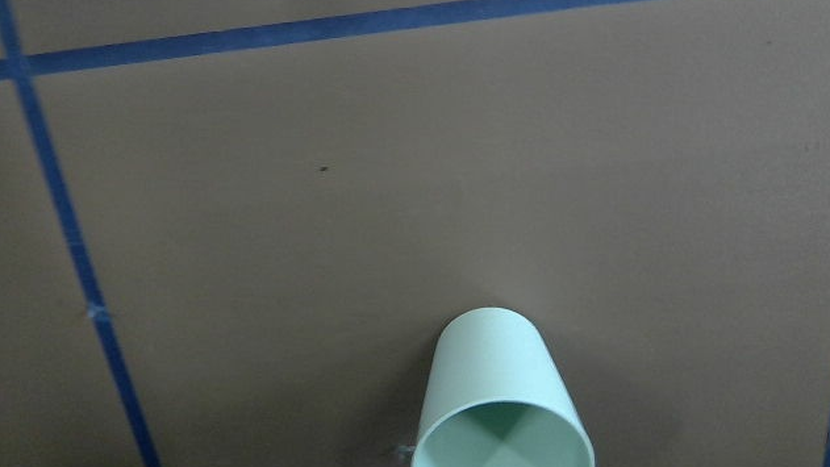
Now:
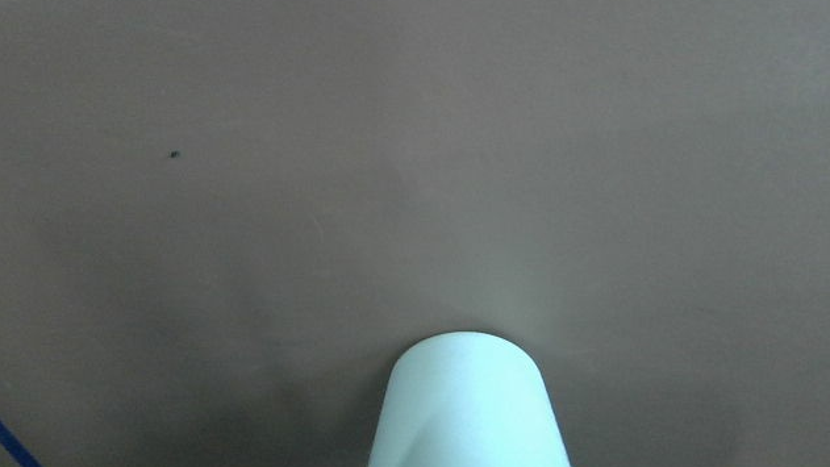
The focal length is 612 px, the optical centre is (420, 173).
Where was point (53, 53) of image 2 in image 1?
[267, 100]
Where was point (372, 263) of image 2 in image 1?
[437, 253]
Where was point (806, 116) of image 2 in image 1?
[704, 164]
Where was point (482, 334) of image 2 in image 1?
[503, 309]
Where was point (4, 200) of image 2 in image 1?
[203, 194]
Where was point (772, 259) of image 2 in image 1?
[692, 261]
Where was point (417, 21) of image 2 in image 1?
[484, 95]
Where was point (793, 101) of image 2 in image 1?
[695, 155]
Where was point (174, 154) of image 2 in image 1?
[324, 169]
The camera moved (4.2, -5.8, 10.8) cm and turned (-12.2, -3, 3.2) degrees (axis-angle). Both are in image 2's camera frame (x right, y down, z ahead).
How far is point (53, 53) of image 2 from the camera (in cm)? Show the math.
Same point in image 1: (267, 100)
Lens distortion: small
Corrected for the turn = (267, 100) rotated by (12.2, 3, -3.2) degrees = (287, -28)
Disparity in x = 287 - 53 = 234 px
Pixels from centre = 287 - 420 = -133 px
Depth = (focal length · move right - pixels from centre · move ahead) / disparity = (612 · 4.2 - (-133) · 10.8) / 234 = (2570.4 - (-1436.4)) / 234 = 4006.8 / 234 = 17.1 cm
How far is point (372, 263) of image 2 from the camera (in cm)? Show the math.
Same point in image 1: (437, 253)
Lens distortion: small
Corrected for the turn = (437, 253) rotated by (12.2, 3, -3.2) degrees = (470, 120)
Disparity in y = 120 - 263 = -143 px
Pixels from centre = 120 - 173 = -53 px
Depth = (focal length · move down - pixels from centre · move ahead) / disparity = (612 · (-5.8) - (-53) · 10.8) / (-143) = (-3549.6 - (-572.4)) / (-143) = -2977.2 / (-143) = 20.8 cm
